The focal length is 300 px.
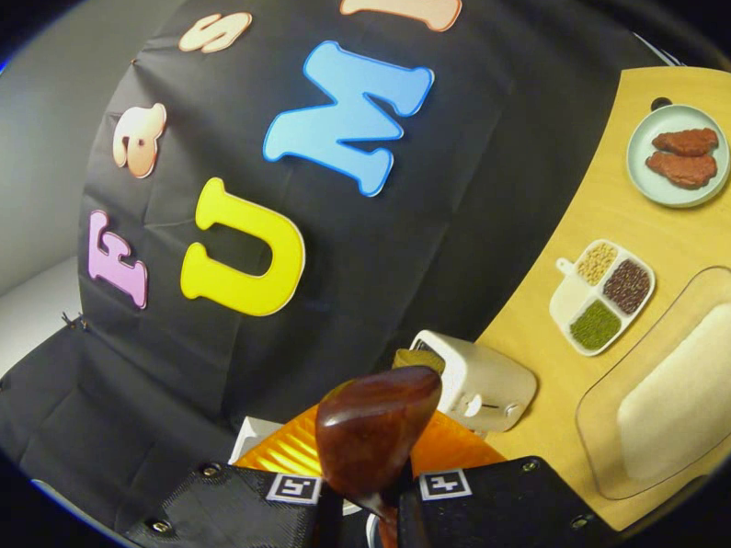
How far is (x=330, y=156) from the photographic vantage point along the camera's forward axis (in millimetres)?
553

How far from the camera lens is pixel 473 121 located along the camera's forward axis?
1.610 ft

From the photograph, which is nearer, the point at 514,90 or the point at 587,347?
the point at 587,347

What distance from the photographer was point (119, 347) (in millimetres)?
732

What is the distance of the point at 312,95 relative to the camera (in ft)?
1.666

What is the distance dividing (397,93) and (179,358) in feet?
3.214

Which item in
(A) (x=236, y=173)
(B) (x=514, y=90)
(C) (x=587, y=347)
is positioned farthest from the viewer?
(A) (x=236, y=173)

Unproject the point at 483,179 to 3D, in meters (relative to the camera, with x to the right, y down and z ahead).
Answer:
(0.235, -0.213, 0.533)

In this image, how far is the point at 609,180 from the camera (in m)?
0.361

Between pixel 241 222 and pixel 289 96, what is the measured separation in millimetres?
334

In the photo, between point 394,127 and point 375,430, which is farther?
point 394,127

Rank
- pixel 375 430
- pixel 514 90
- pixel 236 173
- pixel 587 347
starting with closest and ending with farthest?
1. pixel 375 430
2. pixel 587 347
3. pixel 514 90
4. pixel 236 173

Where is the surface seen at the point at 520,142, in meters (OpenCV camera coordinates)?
(0.317, -0.301, 0.488)

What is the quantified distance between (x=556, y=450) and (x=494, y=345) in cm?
29.9

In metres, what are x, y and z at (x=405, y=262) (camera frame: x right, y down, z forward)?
(0.082, -0.027, 0.611)

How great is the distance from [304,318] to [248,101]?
58.7 cm

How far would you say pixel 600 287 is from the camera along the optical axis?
32.7 centimetres

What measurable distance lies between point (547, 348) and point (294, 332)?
543mm

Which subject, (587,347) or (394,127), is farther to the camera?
(394,127)

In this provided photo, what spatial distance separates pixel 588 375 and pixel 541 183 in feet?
1.430

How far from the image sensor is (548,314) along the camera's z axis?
43.2cm

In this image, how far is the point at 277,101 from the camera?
0.517 meters

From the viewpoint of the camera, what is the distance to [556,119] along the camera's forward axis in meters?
0.447
